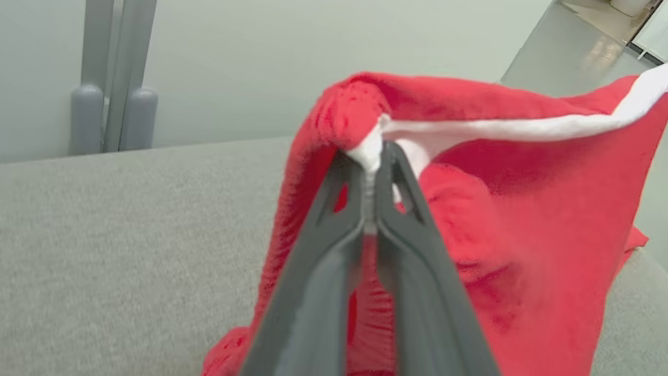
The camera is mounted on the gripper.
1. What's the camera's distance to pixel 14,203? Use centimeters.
33.7
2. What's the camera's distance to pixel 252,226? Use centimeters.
38.6
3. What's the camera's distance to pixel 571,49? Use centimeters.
298.8
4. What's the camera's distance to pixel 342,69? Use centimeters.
86.1
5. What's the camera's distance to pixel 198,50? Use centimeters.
67.3
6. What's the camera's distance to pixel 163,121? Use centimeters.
74.2
